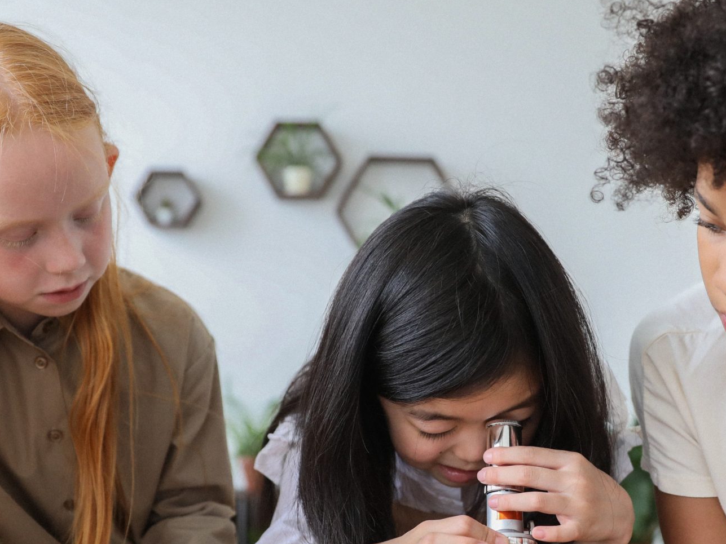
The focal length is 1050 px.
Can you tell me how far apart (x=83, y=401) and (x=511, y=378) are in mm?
559

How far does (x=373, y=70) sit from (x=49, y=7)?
128 cm

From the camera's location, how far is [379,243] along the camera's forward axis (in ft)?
3.88

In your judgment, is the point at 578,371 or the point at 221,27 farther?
the point at 221,27

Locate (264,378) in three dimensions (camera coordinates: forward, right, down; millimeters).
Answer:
(4336, -400, 440)

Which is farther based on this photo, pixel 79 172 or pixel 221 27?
pixel 221 27

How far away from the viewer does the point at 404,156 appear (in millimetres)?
4322

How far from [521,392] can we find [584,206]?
11.0ft

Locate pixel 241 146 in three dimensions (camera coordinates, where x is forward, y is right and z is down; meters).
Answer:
(4.32, -0.48, -0.50)

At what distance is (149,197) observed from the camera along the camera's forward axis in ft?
14.1

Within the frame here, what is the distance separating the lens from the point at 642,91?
1051mm

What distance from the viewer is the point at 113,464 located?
1348 millimetres

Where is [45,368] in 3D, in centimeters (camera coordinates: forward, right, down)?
(136, -40, 12)

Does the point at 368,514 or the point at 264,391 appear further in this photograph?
the point at 264,391

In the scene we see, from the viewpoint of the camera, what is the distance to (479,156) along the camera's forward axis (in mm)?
4358

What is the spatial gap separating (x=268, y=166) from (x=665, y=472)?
131 inches

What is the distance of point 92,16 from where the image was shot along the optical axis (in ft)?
14.2

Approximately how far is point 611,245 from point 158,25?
2.03 metres

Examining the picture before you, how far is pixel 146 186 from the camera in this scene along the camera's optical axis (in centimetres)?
427

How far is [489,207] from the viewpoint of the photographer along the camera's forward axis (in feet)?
3.93

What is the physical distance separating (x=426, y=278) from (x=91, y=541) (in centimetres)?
55
